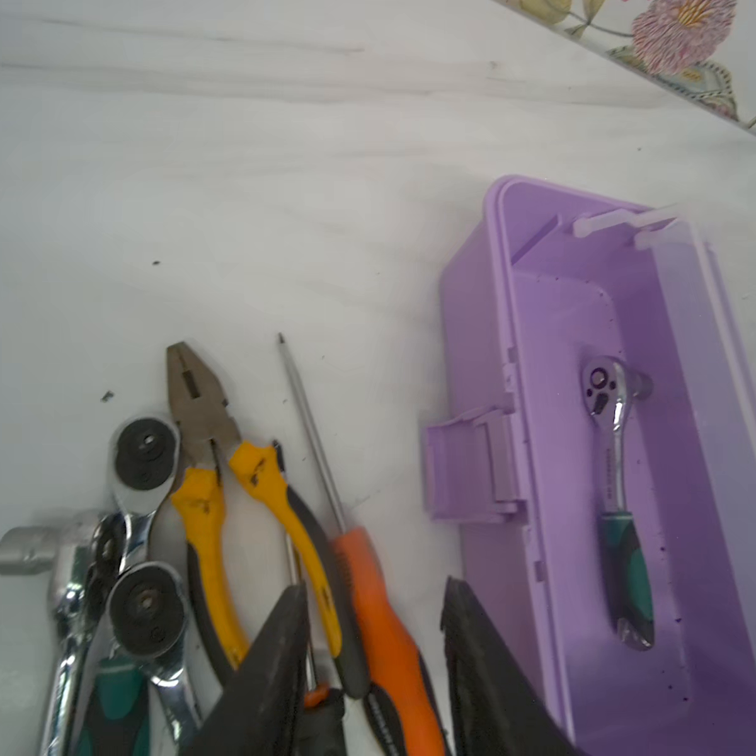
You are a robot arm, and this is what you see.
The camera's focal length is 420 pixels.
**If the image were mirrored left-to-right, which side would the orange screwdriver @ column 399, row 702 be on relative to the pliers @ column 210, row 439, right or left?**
left

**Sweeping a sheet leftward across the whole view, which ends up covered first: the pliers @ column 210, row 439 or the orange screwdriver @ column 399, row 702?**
the orange screwdriver

